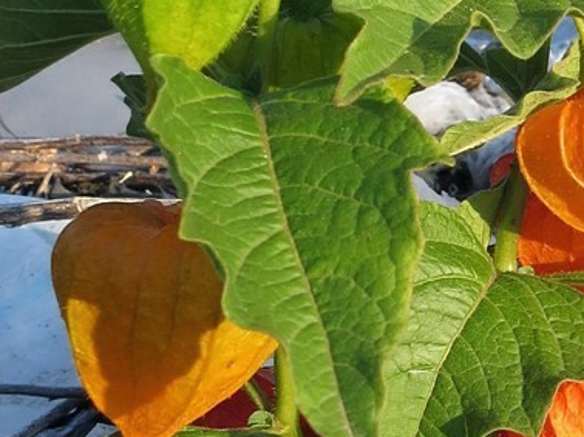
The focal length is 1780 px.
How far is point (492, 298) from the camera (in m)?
0.359
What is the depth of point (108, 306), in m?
0.328
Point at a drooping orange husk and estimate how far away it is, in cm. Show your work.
Pixel: (147, 321)
Endpoints: (102, 204), (189, 422)
Span in the image = sqrt((189 - 102)**2 + (422 - 204)**2) = 235 px
True span ~ 4.3 cm
Distance from the camera = focal length * true span / span in the image = 1780 * 4.3 / 235 = 32.6 cm
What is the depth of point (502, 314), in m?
0.354
